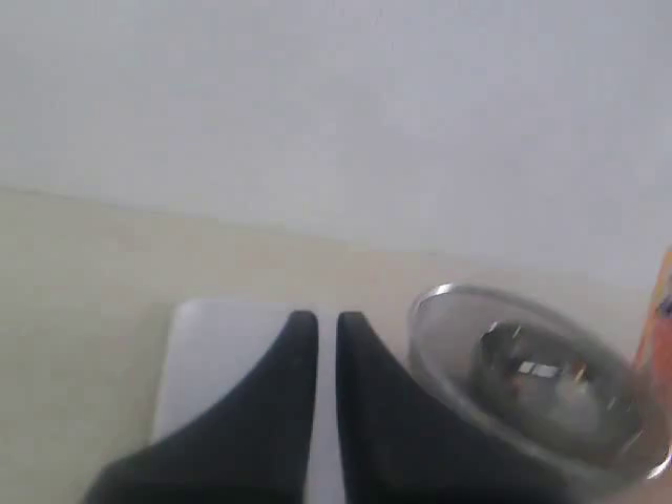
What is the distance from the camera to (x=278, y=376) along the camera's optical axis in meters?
0.084

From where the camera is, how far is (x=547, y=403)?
460mm

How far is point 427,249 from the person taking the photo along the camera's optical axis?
77.3 centimetres

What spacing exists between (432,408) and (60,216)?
24.48 inches

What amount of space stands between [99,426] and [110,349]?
0.270 ft

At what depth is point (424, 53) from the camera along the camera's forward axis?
61.7 cm

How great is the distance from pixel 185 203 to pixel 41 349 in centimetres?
30.3

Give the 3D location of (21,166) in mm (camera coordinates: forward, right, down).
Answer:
(621, -371, -74)

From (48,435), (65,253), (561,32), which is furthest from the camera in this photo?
(561,32)

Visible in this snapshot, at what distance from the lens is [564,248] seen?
81.3 centimetres

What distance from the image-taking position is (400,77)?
2.065 feet

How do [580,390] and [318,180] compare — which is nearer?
[580,390]

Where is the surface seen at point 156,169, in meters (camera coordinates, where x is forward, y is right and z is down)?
(0.649, -0.221, -0.074)

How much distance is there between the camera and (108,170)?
0.640 m

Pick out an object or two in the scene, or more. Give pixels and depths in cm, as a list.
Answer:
- tray (216, 348): 45.8 cm
- strainer (534, 366): 48.8 cm

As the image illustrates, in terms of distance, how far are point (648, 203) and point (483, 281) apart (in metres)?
0.284

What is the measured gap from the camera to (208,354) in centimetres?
44.6

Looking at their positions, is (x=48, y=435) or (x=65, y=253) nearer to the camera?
(x=48, y=435)
